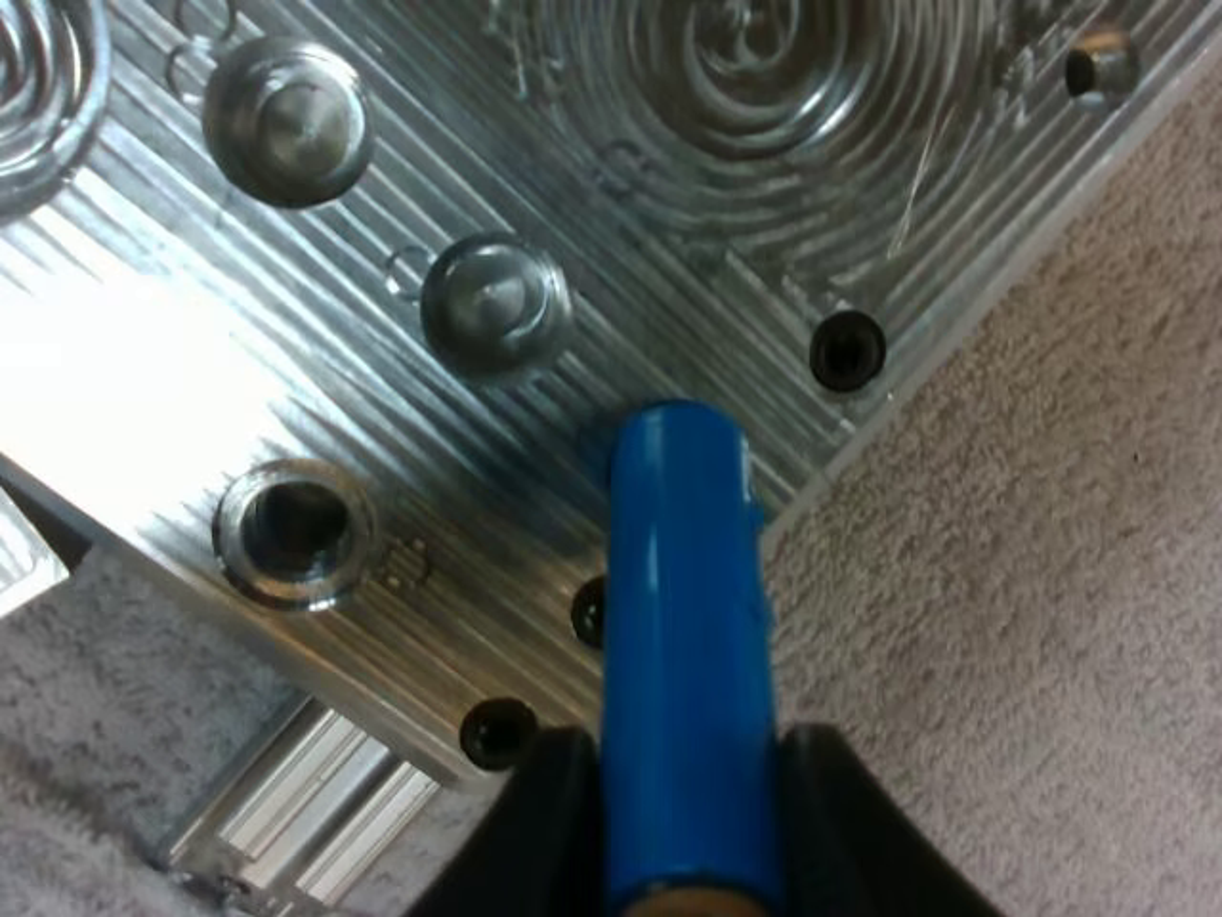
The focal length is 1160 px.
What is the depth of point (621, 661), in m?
0.11
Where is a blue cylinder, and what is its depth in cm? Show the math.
Pixel: (690, 721)
Edges: (605, 659), (767, 653)
Size in pixels = √((767 - 605)² + (659 - 653)²) = 162 px
Physical size ≈ 1.5 cm
Distance from the camera = focal length · physical size / size in pixels = 1160 · 1.5 / 162 = 10.7 cm
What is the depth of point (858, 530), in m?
0.22
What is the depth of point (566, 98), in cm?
13.5
